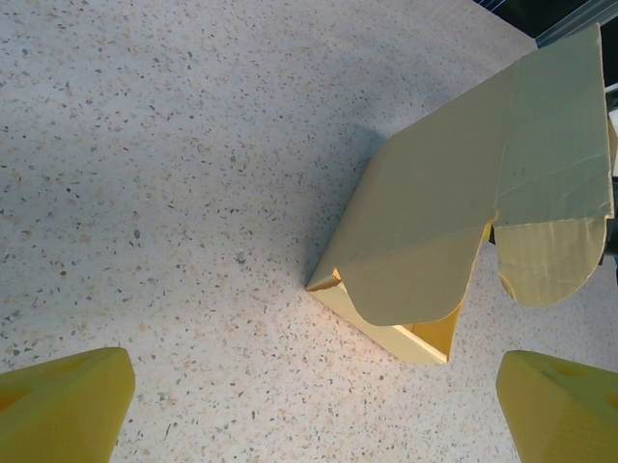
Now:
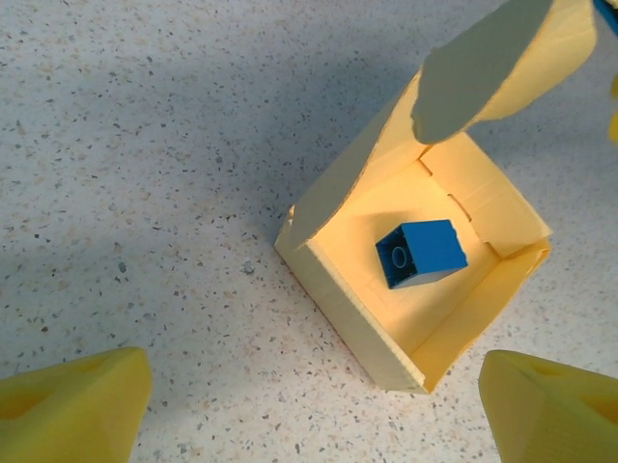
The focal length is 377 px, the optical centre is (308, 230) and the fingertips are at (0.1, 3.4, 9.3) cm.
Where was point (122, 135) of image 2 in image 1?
[155, 117]
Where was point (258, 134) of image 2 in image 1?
[269, 144]
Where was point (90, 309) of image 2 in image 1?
[104, 264]
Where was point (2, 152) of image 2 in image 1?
[49, 108]
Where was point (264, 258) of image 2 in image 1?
[255, 252]
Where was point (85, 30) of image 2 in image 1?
[139, 13]
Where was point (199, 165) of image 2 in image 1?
[216, 159]
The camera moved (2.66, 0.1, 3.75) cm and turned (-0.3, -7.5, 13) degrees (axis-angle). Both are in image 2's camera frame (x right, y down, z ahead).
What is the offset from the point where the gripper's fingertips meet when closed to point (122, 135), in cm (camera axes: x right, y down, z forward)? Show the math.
Same point in image 1: (155, 117)
Lens distortion: small
With the camera's turn undone = (155, 117) rotated by (0.3, 7.5, -13) degrees = (189, 150)
Disparity in x = 189 - 122 = 67 px
Pixels from centre = 189 - 308 = -119 px
Depth = (focal length * move right - pixels from centre * move ahead) / disparity = (377 * 2.66 - (-119) * 3.75) / 67 = (1002.82 - (-446.25)) / 67 = 1449.07 / 67 = 21.6 cm
Right of the camera: about -10.8 cm
Down from the camera: about -5.5 cm
Offset = (right, down, depth) - fingertips = (-10.8, -5.5, 21.6) - (0.1, 3.4, 9.3) = (-10.9, -8.9, 12.3) cm
If I closed now, would that point be between the fingertips? no
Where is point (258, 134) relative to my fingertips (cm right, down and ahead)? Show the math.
Same point in image 1: (269, 144)
Lens distortion: small
With the camera's turn undone = (269, 144) rotated by (0.3, 7.5, -13) degrees = (300, 148)
Disparity in x = 300 - 258 = 42 px
Pixels from centre = 300 - 308 = -8 px
Depth = (focal length * move right - pixels from centre * move ahead) / disparity = (377 * 2.66 - (-8) * 3.75) / 42 = (1002.82 - (-30)) / 42 = 1032.82 / 42 = 24.6 cm
Right of the camera = (x - centre x) * depth / focal length = (258 - 308) * 24.6 / 377 = -3.3 cm
Down from the camera = (y - centre y) * depth / focal length = (134 - 230) * 24.6 / 377 = -6.3 cm
Offset = (right, down, depth) - fingertips = (-3.3, -6.3, 24.6) - (0.1, 3.4, 9.3) = (-3.4, -9.7, 15.3) cm
If I closed now, would that point be between the fingertips? no
